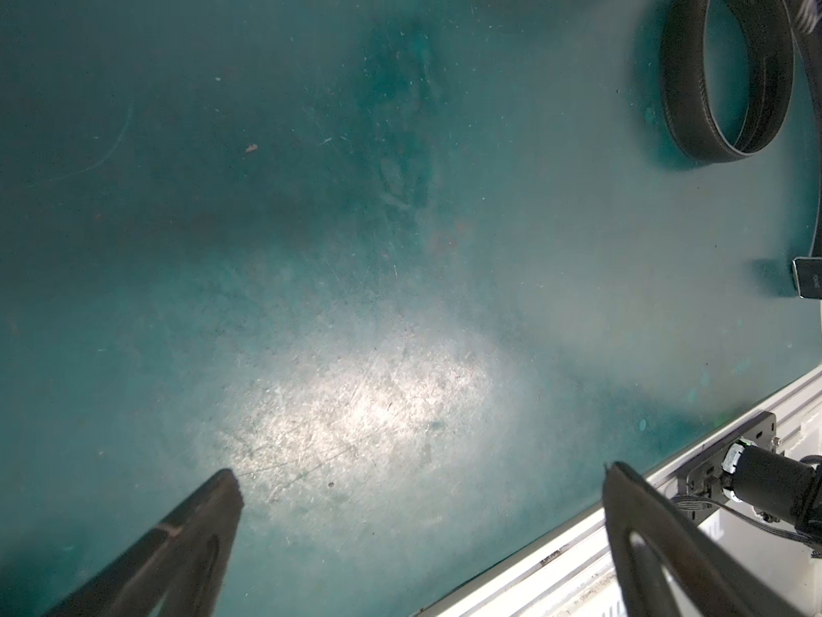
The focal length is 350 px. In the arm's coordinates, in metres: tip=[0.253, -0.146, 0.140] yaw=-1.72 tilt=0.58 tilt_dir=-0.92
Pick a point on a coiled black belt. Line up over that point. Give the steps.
Coiled black belt: at (679, 104)
Spot straight below the gripper: (322, 376)
Error right in the image ≈ 0.320 m
Error up in the image ≈ 0.204 m
Image right, in the arm's axes = (cos(yaw), sin(yaw)) = (cos(-1.72), sin(-1.72)) = (-0.149, -0.989)
Image up, in the arm's axes = (-sin(yaw), cos(yaw)) = (0.989, -0.149)
Move = error right × image right + error up × image up = 0.320 × (-0.149, -0.989) + 0.204 × (0.989, -0.149) = (0.154, -0.347) m
New position = tip + move = (0.253, -0.146) + (0.154, -0.347) = (0.407, -0.493) m
Distance to move = √(0.154² + (-0.347)²) = 0.380 m
Lined up before moving (within 0.02 m)? 0.380 ≥ 0.02, so no
